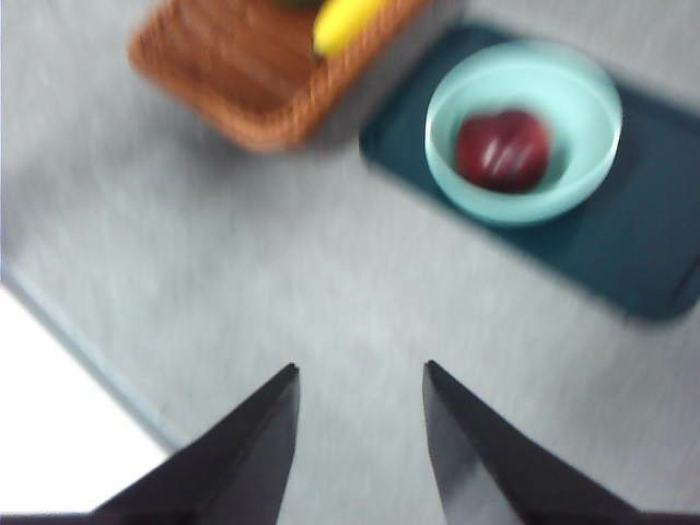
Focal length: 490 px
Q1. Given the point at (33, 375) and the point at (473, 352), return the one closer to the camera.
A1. the point at (473, 352)

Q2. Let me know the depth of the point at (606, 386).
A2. 0.311 m

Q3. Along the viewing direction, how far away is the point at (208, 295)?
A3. 0.388 m

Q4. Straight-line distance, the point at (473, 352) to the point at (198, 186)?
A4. 0.265 m

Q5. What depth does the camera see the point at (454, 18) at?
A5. 0.426 m

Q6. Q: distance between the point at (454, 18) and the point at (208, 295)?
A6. 0.312 m

